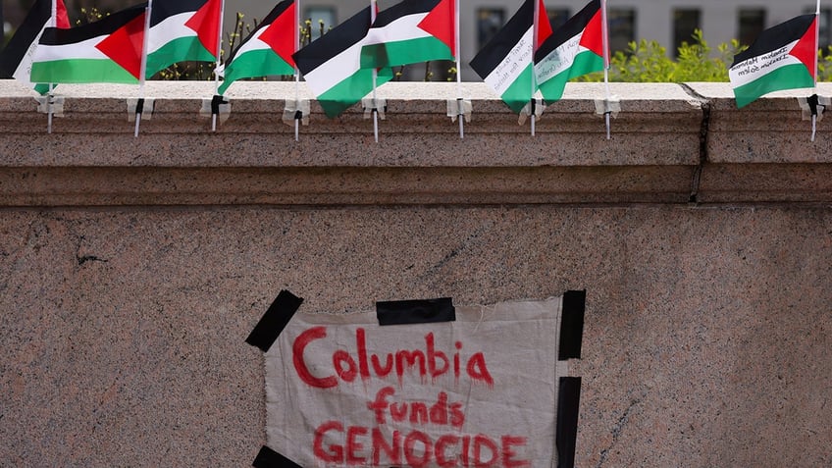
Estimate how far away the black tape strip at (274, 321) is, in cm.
310.2
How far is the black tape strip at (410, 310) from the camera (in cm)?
312.7
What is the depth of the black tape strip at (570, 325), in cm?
317.8
